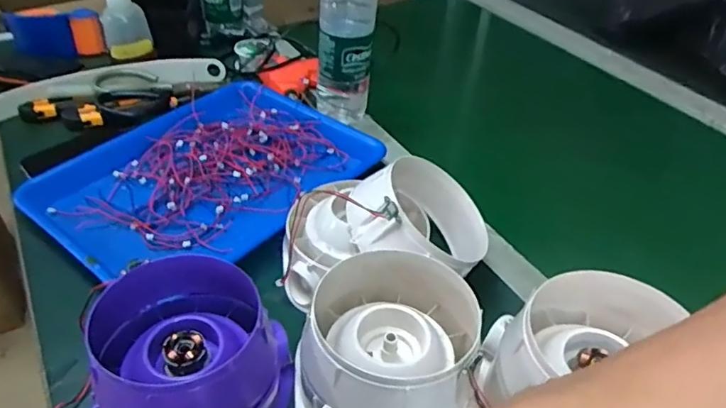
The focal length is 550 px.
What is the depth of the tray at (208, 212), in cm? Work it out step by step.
Opposite edges: (14, 200), (383, 148)
True size ≈ 41.5 cm
Apparent size = √((383 − 14)² + (200 − 148)²) = 373 px
Depth = focal length × true size ÷ apparent size = 550 × 41.5 ÷ 373 = 61.2 cm
